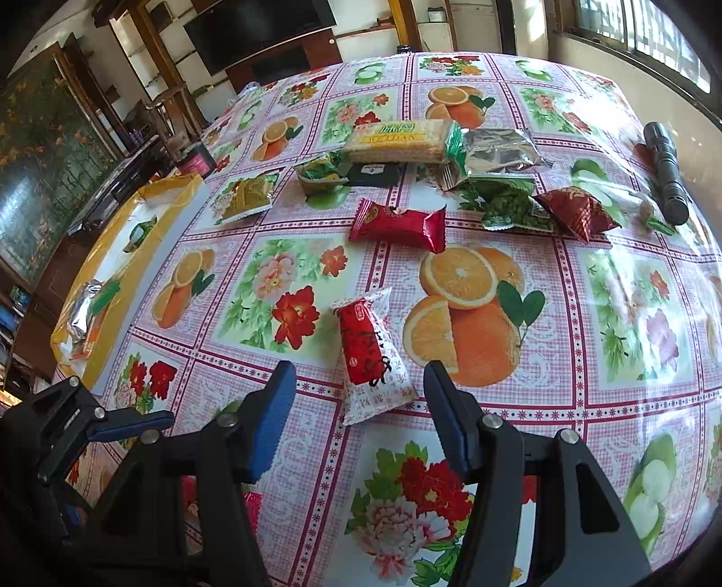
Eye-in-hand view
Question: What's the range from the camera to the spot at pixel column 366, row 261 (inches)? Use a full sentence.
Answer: Seen from the camera, the spot at pixel column 366, row 261 lies at a depth of 7.1 in.

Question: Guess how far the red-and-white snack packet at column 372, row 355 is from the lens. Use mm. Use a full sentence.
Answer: The estimated depth of the red-and-white snack packet at column 372, row 355 from the camera is 127 mm.

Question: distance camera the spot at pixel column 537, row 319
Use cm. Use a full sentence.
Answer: Relative to the camera, the spot at pixel column 537, row 319 sits at a depth of 12.9 cm.

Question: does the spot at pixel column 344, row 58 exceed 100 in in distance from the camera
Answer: No

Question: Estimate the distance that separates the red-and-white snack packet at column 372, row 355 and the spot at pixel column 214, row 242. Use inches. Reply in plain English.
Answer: Straight-line distance, the red-and-white snack packet at column 372, row 355 to the spot at pixel column 214, row 242: 8.2 in.

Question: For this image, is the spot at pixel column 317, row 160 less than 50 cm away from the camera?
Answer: Yes

